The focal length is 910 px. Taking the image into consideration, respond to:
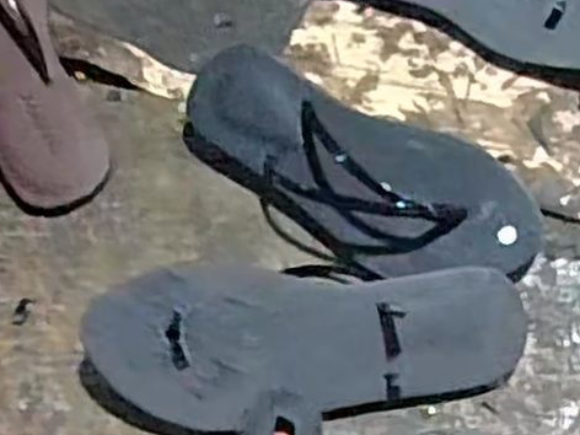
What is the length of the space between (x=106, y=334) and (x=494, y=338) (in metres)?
0.231

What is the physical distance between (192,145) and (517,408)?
0.955ft

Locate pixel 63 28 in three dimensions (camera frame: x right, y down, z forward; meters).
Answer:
(-0.162, -0.137, 0.707)

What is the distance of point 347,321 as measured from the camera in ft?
1.802

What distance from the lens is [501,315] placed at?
545 millimetres

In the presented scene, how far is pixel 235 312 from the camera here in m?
0.557

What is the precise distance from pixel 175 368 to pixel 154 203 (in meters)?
0.144

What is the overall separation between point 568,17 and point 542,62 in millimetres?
35

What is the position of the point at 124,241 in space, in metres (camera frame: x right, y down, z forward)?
(-0.111, 0.017, 0.653)

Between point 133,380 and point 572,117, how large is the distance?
13.18 inches

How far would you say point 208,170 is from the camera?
2.147ft

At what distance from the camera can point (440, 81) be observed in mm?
640

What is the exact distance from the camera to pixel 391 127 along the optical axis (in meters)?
0.594

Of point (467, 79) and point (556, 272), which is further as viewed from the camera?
point (467, 79)

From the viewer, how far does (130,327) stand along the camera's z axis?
558 mm

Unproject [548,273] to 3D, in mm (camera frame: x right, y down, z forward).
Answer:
(169, 36, 576)

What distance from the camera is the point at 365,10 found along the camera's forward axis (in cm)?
67.0

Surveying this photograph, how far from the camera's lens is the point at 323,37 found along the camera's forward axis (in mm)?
668

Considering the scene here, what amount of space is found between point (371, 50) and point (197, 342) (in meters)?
0.247

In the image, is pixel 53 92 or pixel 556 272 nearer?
pixel 556 272
